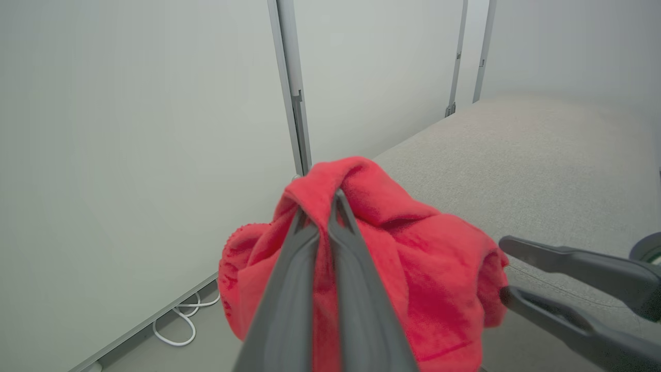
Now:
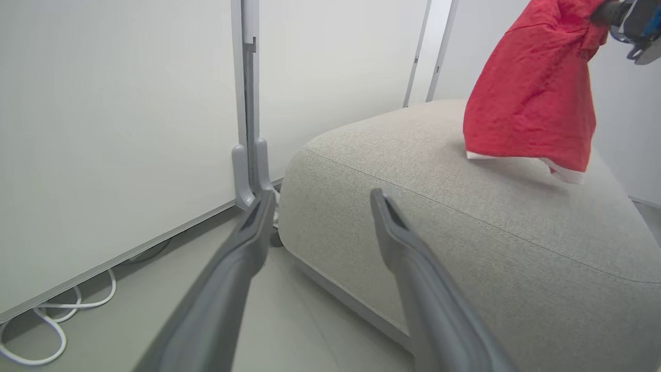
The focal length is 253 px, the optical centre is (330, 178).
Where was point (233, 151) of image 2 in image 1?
[293, 179]
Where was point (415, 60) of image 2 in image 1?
[457, 56]
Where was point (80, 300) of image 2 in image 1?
[200, 301]
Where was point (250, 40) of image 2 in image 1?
[296, 93]
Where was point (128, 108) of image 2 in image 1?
[219, 167]
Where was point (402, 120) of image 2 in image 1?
[430, 147]
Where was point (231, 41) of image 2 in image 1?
[282, 99]
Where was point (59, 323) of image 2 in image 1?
[188, 317]
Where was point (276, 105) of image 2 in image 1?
[323, 136]
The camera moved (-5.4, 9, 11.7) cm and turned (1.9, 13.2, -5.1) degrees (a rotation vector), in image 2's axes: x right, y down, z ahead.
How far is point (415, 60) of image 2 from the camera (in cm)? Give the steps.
Same point in image 1: (457, 56)
Lens distortion: small
Corrected for the turn = (457, 56) rotated by (-1.9, -13.2, 5.1) degrees = (398, 84)
Shift in y = 84 - 60 = 24 px
Pixels from centre = 84 - 178 = -94 px
Depth = (focal length × move down - pixels from centre × move ahead) / shift = (253 × 9 - (-94) × 11.7) / 24 = (2277 - (-1099.8)) / 24 = 3376.8 / 24 = 140.7 cm
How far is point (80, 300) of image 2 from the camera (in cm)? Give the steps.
Same point in image 1: (200, 301)
Lens distortion: too large to triangulate
Estimated depth ≈ 49.3 cm
